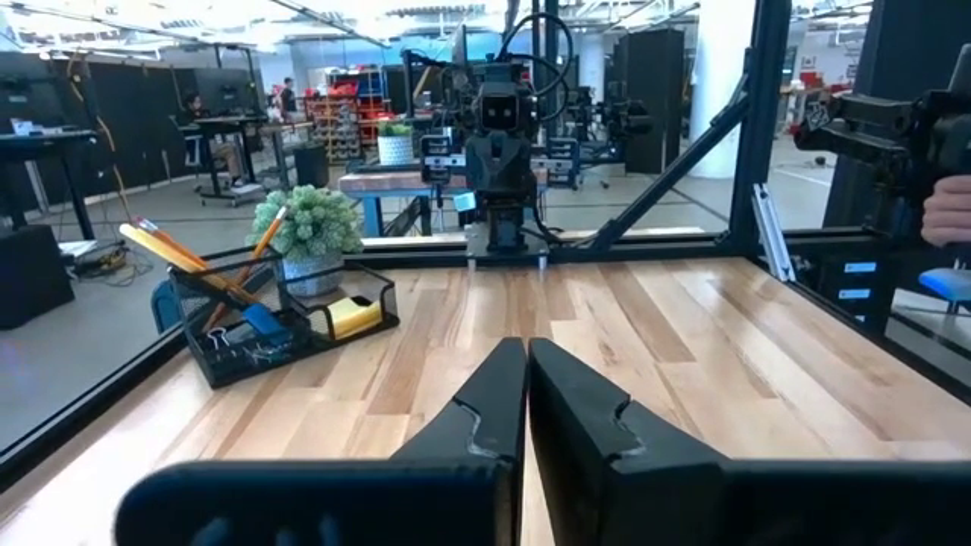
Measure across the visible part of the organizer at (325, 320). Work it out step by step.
Real span ≈ 13.0 cm
Edge pixels: (269, 248), (304, 357)
Span in the image = √((304 - 269)² + (357 - 248)²) = 114 px
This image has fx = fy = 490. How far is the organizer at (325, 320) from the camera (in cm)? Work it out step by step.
Depth = focal length × real span / span in the image = 490 × 13.0 / 114 = 55.9 cm
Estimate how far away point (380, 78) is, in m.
4.27
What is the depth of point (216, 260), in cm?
53.4
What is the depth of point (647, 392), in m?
0.43
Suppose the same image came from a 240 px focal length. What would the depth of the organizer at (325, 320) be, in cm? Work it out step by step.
Depth = focal length × real span / span in the image = 240 × 13.0 / 114 = 27.4 cm
